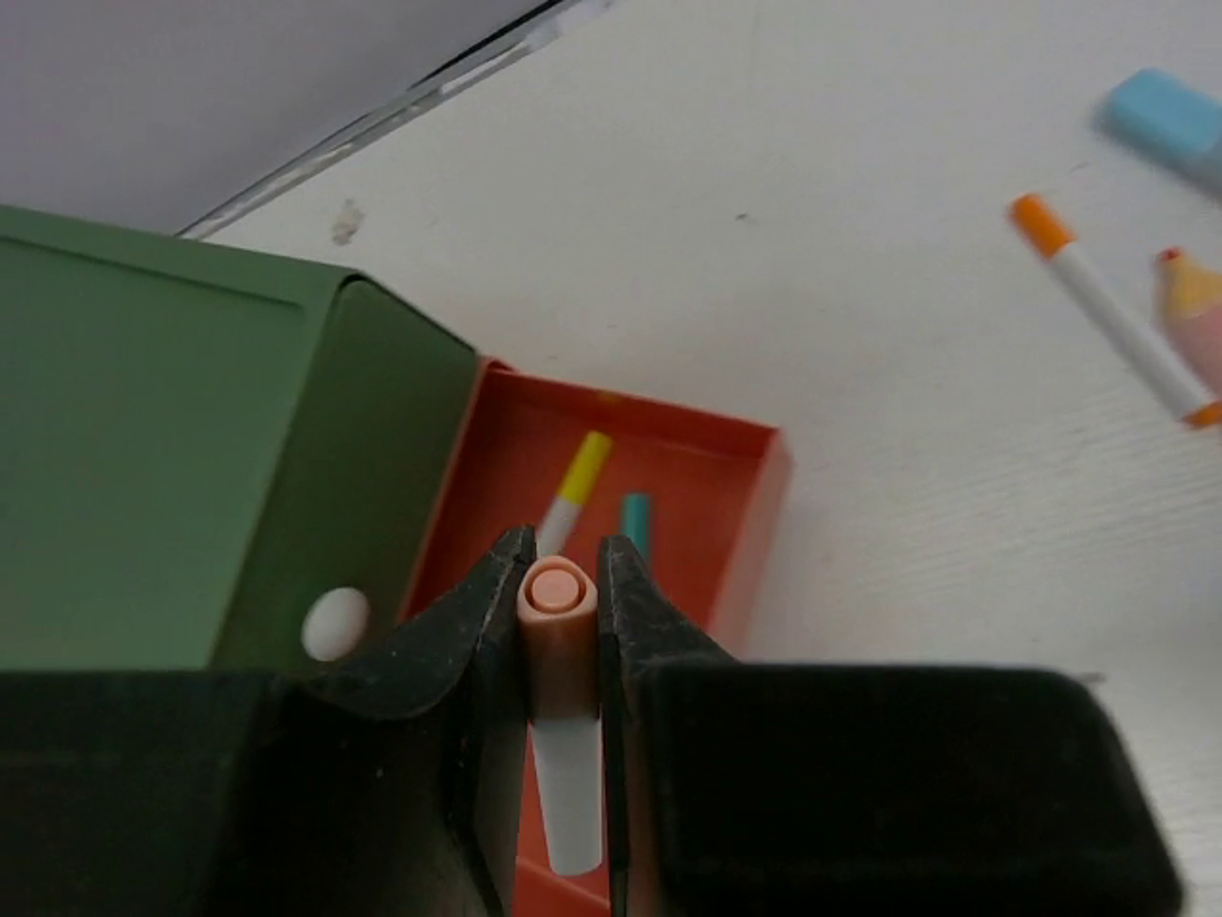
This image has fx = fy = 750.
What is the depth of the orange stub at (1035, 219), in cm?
33.3
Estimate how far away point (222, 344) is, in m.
0.205
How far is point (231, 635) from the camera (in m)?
0.190
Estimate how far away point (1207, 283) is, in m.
0.297
